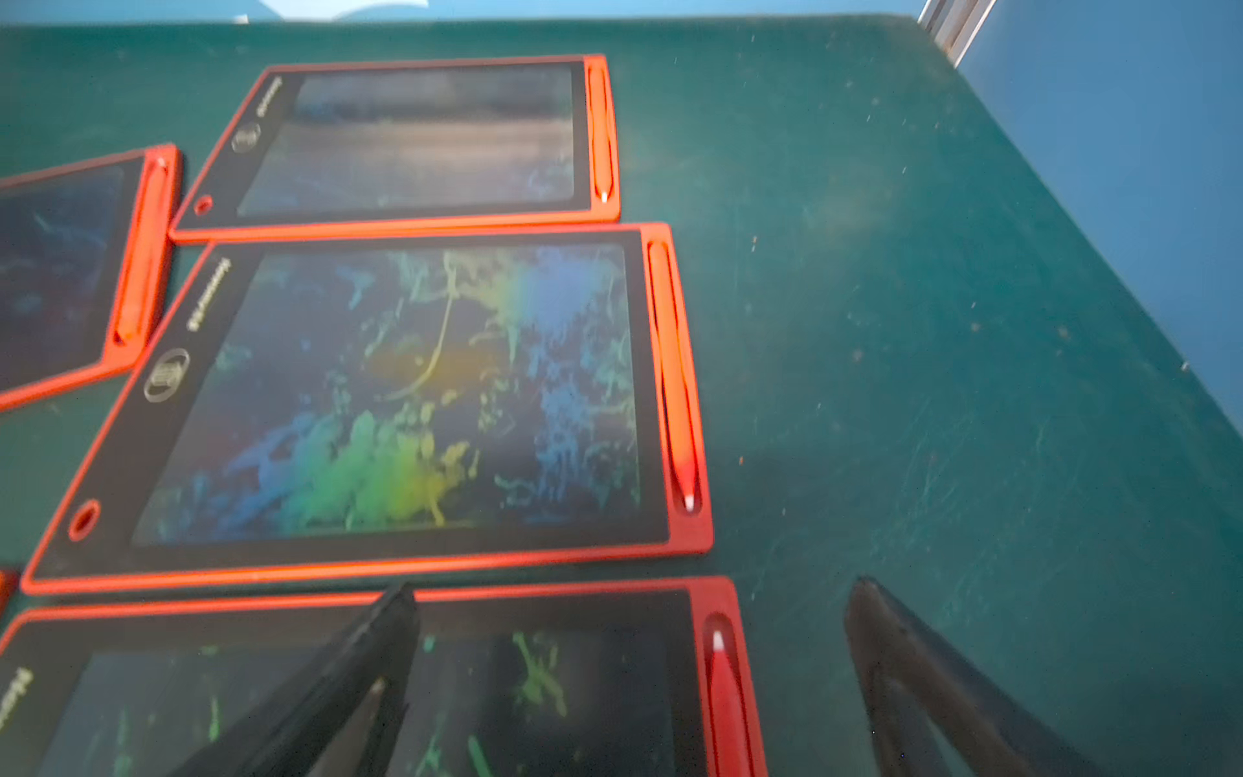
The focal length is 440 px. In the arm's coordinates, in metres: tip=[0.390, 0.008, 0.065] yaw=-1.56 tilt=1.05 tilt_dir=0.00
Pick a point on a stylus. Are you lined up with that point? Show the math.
Stylus: at (722, 693)
Spot straight below the gripper: (633, 638)
Offset right in the image ≈ 0.028 m
Offset up in the image ≈ -0.013 m
Image right, in the arm's axes = (cos(yaw), sin(yaw)) = (cos(-1.56), sin(-1.56)) = (0.011, -1.000)
Image up, in the arm's axes = (-sin(yaw), cos(yaw)) = (1.000, 0.011)
Move = offset right × image right + offset up × image up = 0.028 × (0.011, -1.000) + (-0.013) × (1.000, 0.011) = (-0.013, -0.028) m
Goal = tip + move = (0.390, 0.008) + (-0.013, -0.028) = (0.377, -0.020) m
Distance to move = √((-0.013)² + (-0.028)²) = 0.031 m
Lined up (within 0.02 m)? 0.031 ≥ 0.02, so no
